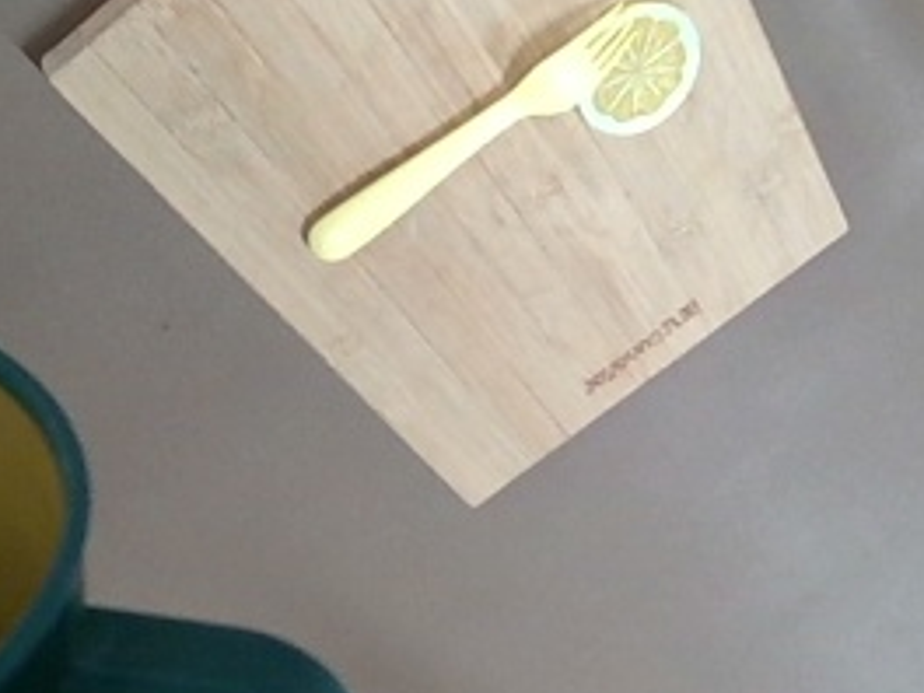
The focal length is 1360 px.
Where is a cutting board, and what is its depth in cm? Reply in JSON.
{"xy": [351, 8], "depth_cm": 50.9}
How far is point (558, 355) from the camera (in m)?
0.668
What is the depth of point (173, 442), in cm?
63.7
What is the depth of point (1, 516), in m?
0.151
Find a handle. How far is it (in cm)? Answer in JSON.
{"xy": [372, 204], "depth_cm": 56.3}
